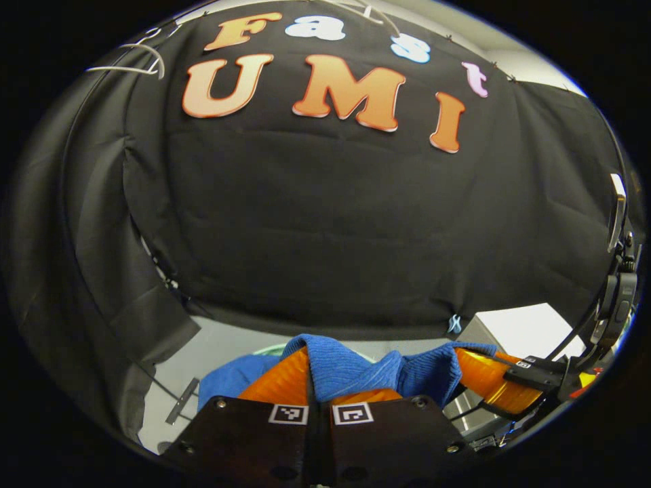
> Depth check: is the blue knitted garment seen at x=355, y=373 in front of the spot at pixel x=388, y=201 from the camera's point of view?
yes
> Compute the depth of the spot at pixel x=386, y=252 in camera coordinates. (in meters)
around 0.767m
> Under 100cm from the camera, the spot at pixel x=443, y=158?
yes
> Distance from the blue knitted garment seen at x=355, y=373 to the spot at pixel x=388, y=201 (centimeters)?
around 66.4cm
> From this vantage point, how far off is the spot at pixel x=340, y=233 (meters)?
around 0.755m
